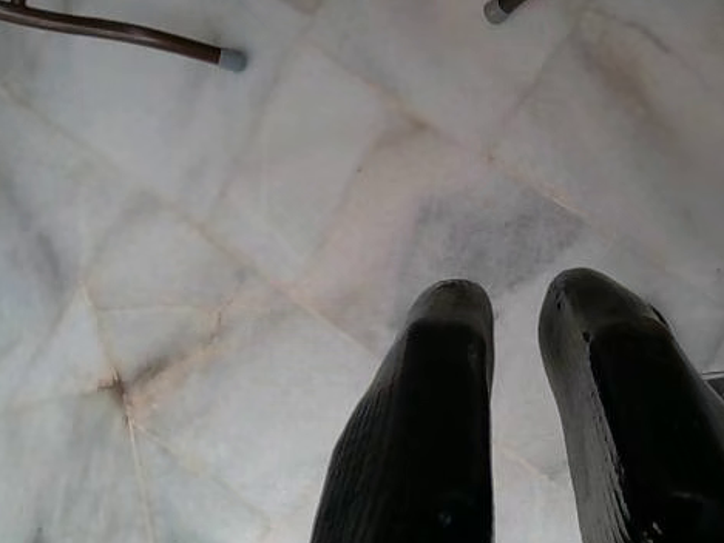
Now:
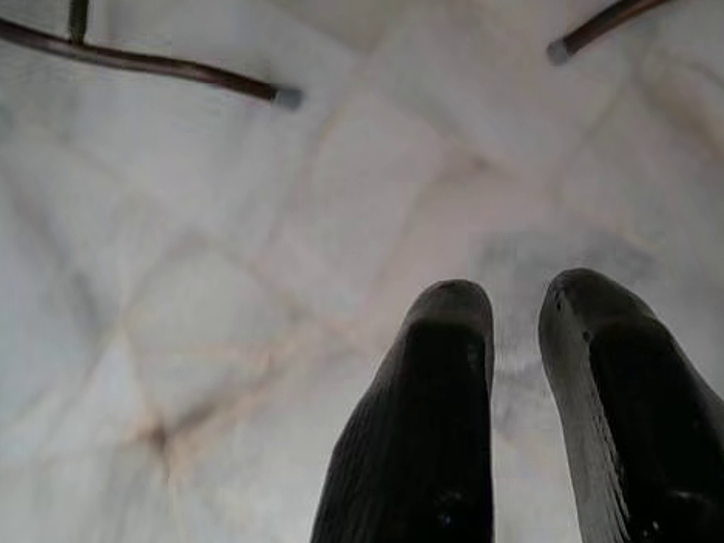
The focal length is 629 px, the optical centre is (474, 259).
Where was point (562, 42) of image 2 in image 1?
[499, 0]
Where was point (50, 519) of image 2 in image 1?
[22, 463]
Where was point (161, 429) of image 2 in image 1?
[120, 380]
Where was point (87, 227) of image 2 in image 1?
[48, 188]
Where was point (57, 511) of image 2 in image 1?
[29, 456]
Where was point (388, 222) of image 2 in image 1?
[329, 184]
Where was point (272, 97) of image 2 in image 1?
[218, 61]
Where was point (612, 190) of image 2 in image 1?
[543, 152]
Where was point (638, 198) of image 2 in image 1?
[569, 160]
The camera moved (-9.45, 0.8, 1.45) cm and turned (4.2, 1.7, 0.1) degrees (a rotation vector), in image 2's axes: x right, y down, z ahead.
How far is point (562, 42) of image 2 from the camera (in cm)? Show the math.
Same point in image 1: (499, 0)
Lens distortion: small
Corrected for the turn = (499, 0) rotated by (-4.2, -1.7, -0.1) degrees = (479, 53)
Shift in x = 479 - 562 = -83 px
Pixels from centre = 479 - 474 = 5 px
Depth = (focal length * move right - pixels from centre * move ahead) / shift = (629 * (-9.45) - 5 * 1.45) / (-83) = (-5944.05 - 7.25) / (-83) = -5951.3 / (-83) = 71.7 cm
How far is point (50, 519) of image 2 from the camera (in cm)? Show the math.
Same point in image 1: (22, 463)
Lens distortion: small
Corrected for the turn = (22, 463) rotated by (-4.2, -1.7, -0.1) degrees = (-20, 521)
Shift in x = -20 - 50 = -70 px
Pixels from centre = -20 - 474 = -494 px
Depth = (focal length * move right - pixels from centre * move ahead) / shift = (629 * (-9.45) - (-494) * 1.45) / (-70) = (-5944.05 - (-716.3)) / (-70) = -5227.75 / (-70) = 74.7 cm
